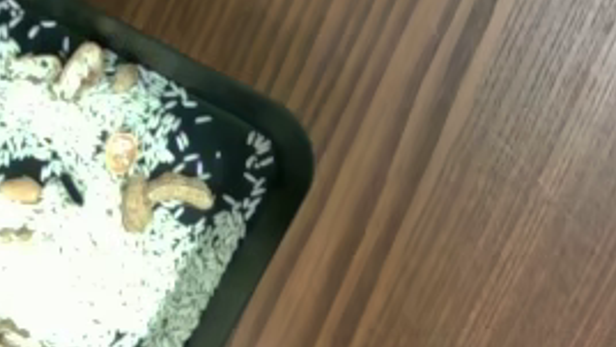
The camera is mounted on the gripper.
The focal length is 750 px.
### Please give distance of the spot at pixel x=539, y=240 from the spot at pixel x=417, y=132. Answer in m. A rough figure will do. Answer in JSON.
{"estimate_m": 0.07}

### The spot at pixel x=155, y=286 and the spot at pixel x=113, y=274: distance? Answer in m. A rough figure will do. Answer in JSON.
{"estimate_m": 0.02}

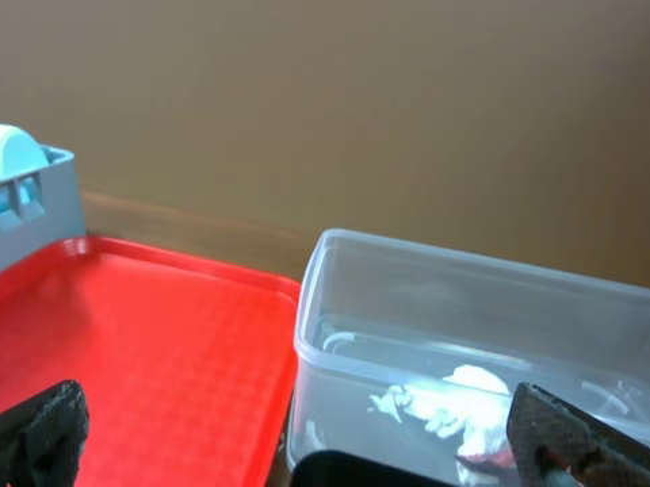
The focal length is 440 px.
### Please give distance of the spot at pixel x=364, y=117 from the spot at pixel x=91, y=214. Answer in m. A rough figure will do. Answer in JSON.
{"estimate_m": 0.39}

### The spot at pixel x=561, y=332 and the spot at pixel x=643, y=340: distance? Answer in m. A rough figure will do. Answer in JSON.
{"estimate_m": 0.07}

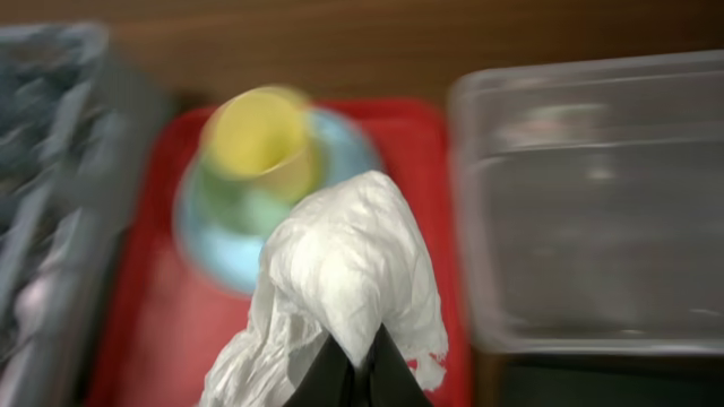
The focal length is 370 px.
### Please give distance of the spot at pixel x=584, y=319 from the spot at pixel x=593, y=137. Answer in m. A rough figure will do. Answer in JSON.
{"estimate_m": 0.16}

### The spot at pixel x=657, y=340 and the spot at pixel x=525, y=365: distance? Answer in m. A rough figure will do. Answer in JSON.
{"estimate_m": 0.10}

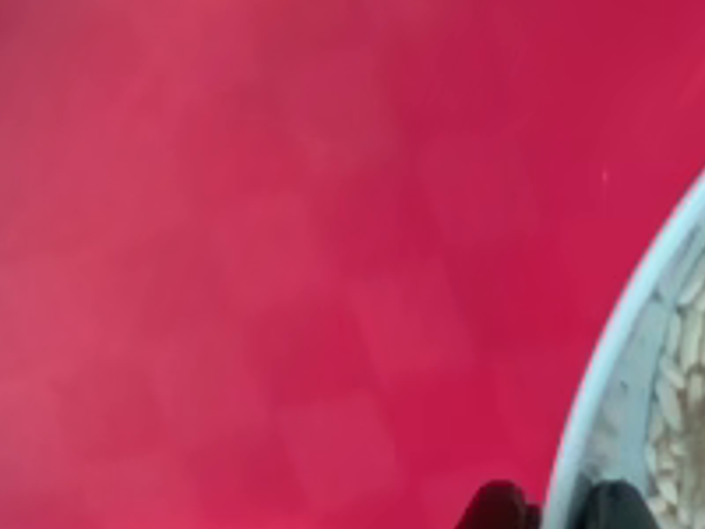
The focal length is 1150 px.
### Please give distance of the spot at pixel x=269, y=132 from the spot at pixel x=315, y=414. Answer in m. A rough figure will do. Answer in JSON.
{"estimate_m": 0.03}

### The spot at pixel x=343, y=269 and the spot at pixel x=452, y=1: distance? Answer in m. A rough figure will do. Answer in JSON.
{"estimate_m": 0.03}

